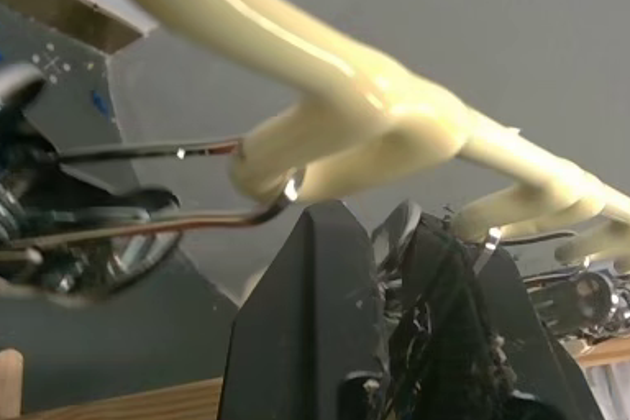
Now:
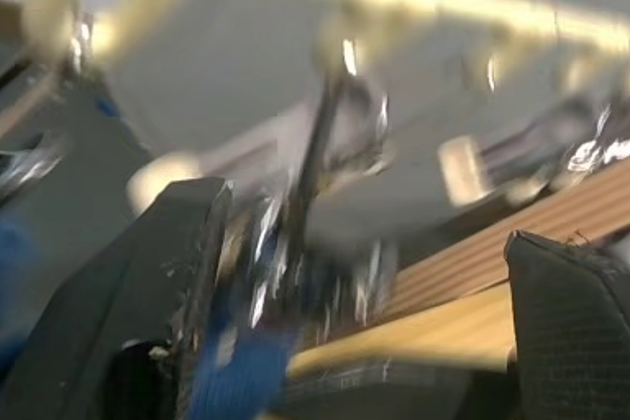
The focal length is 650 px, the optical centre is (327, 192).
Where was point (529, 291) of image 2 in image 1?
on the gripper
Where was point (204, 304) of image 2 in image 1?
on the gripper
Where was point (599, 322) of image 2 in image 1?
on the gripper
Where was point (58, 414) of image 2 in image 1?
on the gripper
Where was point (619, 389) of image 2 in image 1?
on the gripper
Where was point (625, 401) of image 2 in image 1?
on the gripper
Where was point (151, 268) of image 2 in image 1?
on the gripper
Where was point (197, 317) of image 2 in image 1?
on the gripper
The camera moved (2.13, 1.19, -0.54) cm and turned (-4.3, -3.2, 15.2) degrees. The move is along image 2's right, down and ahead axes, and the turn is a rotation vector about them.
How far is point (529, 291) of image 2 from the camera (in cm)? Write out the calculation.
Same point in image 1: it moves with the camera, so can't triangulate
Depth ≈ 9.5 cm
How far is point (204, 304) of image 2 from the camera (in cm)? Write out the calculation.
Same point in image 1: it moves with the camera, so can't triangulate
Depth ≈ 7.7 cm
